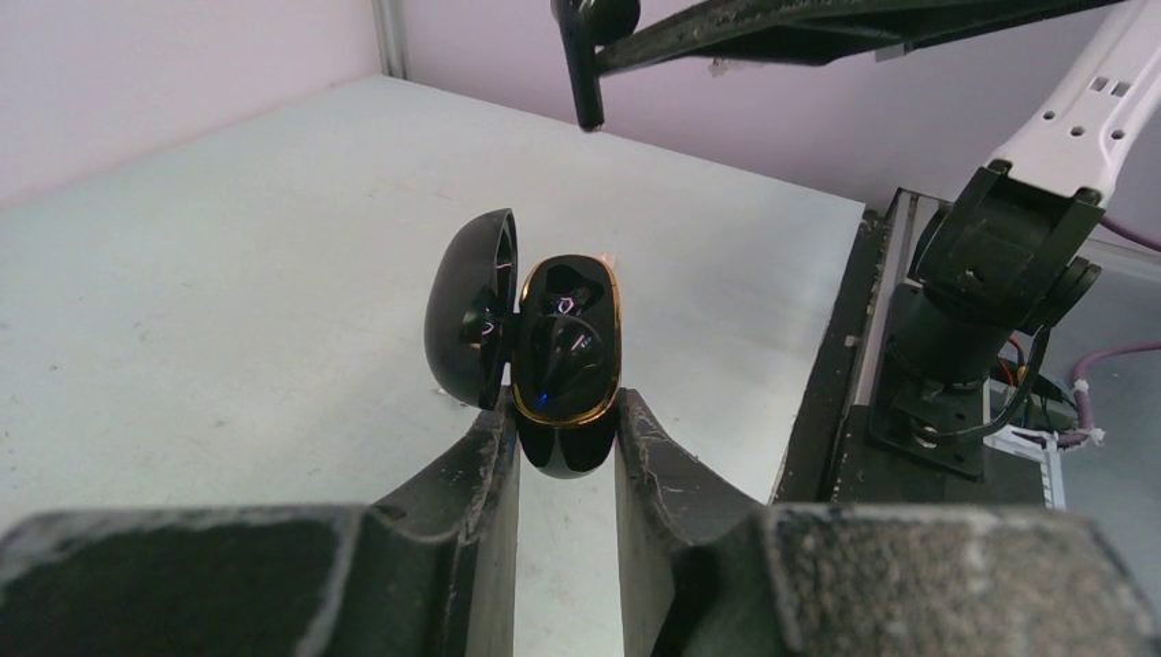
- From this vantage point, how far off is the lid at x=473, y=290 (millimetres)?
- 115 mm.
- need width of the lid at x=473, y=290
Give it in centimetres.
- 1.8 cm.
